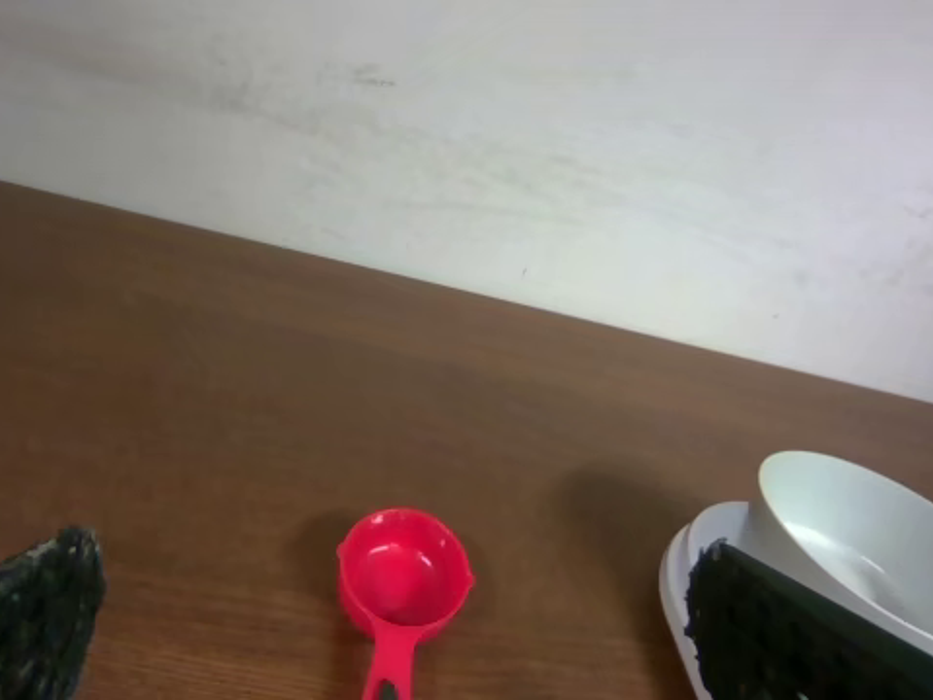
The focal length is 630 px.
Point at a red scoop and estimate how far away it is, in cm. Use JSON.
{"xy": [409, 580], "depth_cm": 29.7}
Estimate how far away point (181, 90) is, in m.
0.552
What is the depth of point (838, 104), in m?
0.542
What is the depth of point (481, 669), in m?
0.274
